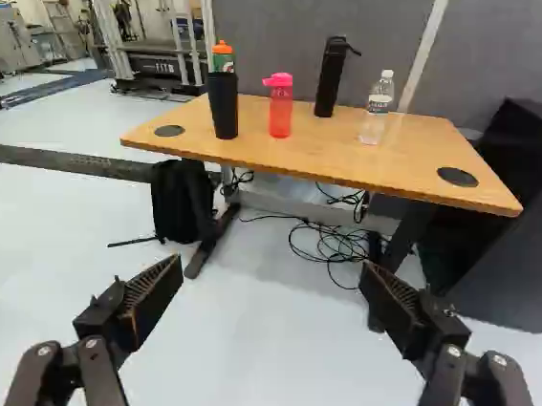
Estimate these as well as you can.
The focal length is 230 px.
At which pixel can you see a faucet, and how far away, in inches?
No faucet in view.
Tell which is farther away: pixel [146, 244] or pixel [342, 103].
pixel [146, 244]
Any tabletop in view?
Yes.
At which pixel can you see a black tumbler, and how far away, in inches?
[223, 104], 25 inches
